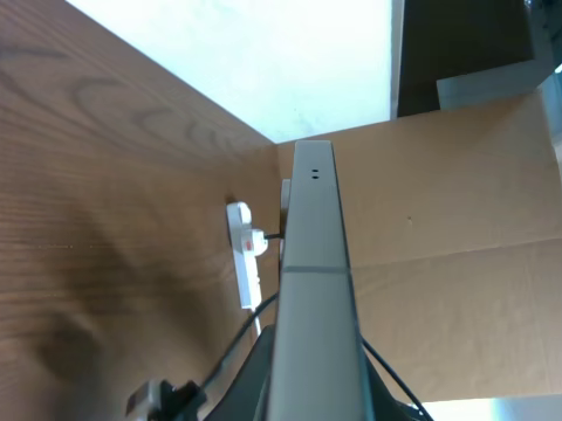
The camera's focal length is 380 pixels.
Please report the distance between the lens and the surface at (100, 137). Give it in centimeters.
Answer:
45.2 centimeters
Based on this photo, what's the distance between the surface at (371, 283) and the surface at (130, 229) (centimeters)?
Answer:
78.1 centimeters
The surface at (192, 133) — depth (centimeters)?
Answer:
67.6 centimeters
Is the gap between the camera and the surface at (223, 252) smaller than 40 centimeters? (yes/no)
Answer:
no
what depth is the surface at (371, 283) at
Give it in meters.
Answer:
1.090 meters
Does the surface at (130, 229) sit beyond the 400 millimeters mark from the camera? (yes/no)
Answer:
yes
